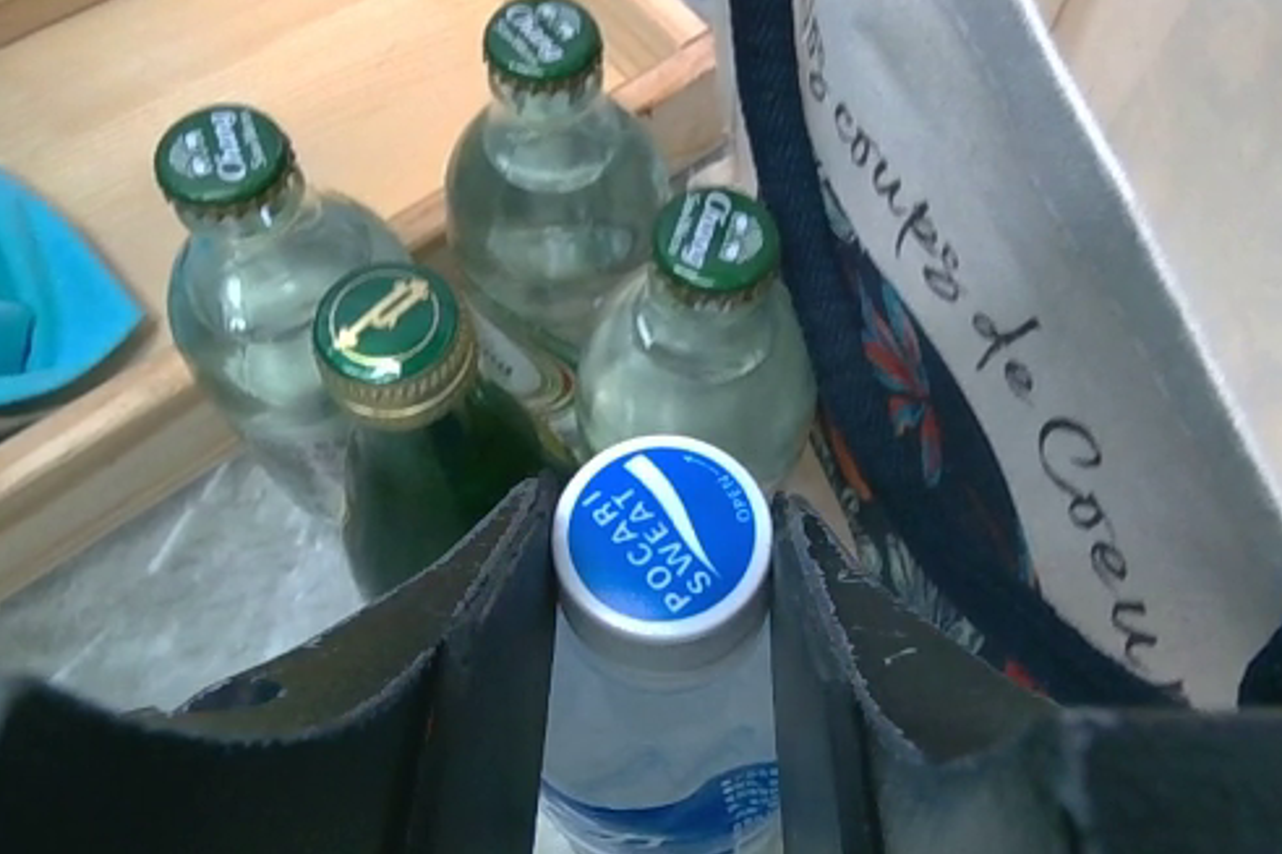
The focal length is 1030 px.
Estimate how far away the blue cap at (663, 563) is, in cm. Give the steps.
True size ~ 3.0 cm
Endpoints: (663, 437), (663, 667)
Apparent size = 667 - 437 = 230 px
Depth = focal length * true size / apparent size = 1030 * 3.0 / 230 = 13.4 cm
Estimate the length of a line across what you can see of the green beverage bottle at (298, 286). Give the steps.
True size ~ 5.8 cm
Endpoints: (195, 369), (380, 221)
Apparent size = sqrt((380 - 195)**2 + (369 - 221)**2) = 237 px
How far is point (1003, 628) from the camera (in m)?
0.207
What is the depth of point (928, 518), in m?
0.238
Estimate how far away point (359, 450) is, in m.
0.200
